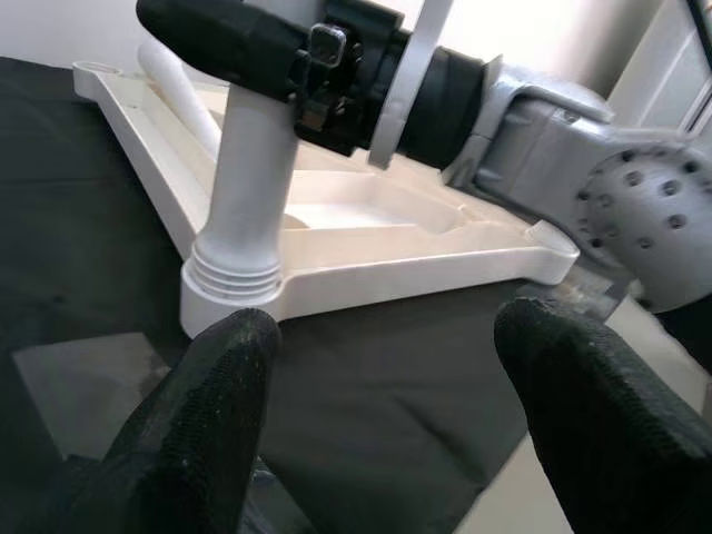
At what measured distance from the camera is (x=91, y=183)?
1.267 ft

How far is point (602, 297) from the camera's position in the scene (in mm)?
492

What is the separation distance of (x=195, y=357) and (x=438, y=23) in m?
0.146

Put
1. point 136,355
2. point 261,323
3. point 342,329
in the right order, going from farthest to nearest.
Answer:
point 342,329 → point 136,355 → point 261,323

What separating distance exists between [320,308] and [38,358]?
0.159 meters

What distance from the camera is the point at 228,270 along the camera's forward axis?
9.60 inches

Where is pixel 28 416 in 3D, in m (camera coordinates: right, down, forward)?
(-0.138, 0.062, 0.189)

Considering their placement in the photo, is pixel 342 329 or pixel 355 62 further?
pixel 342 329

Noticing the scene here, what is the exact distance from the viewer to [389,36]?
17.0 centimetres

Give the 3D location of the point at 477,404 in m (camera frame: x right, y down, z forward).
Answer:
(0.072, 0.084, 0.278)

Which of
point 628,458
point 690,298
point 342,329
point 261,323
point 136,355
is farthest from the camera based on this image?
point 342,329

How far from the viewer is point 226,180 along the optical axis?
0.229 meters

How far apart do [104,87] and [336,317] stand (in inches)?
14.38

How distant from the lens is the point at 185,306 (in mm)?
258

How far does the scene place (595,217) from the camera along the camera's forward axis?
176 mm

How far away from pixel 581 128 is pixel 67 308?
26.8 centimetres

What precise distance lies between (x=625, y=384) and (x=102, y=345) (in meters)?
0.242

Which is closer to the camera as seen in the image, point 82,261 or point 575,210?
point 575,210

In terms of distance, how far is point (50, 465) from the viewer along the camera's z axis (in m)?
0.174

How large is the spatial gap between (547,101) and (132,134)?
361mm

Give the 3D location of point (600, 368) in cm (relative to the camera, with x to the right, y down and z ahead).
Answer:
(3.6, 1.5, 6.9)

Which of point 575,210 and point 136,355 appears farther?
point 136,355

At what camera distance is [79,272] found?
28.1 centimetres
